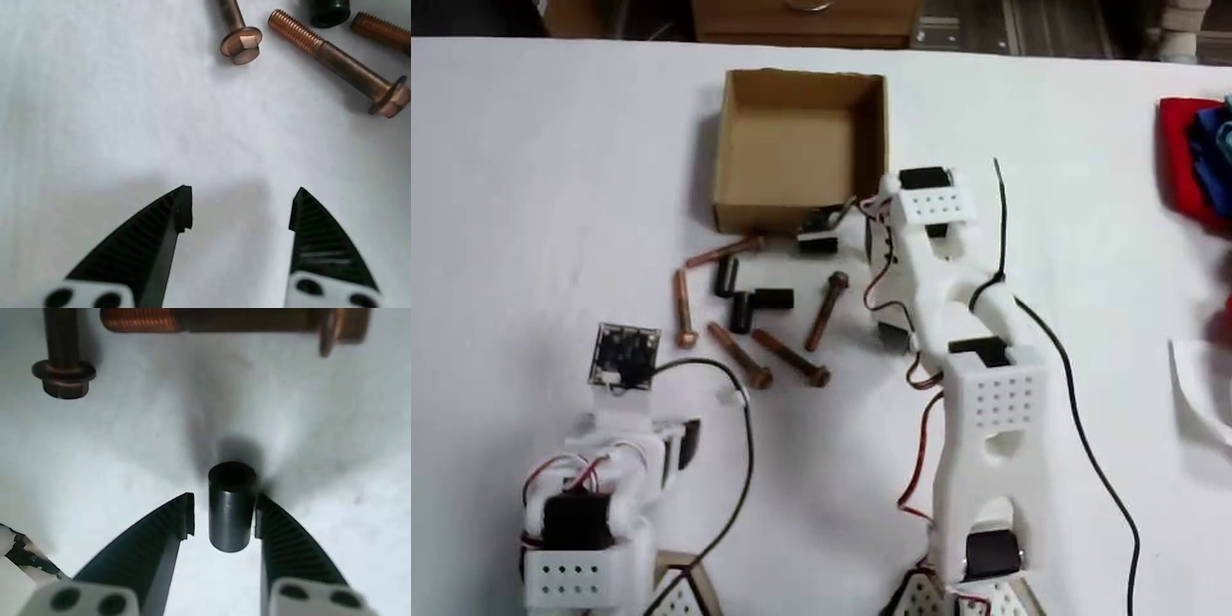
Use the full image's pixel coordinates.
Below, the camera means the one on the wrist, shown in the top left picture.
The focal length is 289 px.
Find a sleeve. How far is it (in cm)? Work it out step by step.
Pixel: (329, 10)
Opposite edges: (310, 14), (349, 14)
Size in pixels = 349 − 310 = 39 px
True size ≈ 1.7 cm
Depth = focal length × true size ÷ size in pixels = 289 × 1.7 ÷ 39 = 12.6 cm
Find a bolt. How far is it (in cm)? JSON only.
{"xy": [238, 40], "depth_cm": 13.5}
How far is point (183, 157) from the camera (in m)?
0.140
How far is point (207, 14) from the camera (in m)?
0.149
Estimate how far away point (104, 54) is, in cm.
15.1
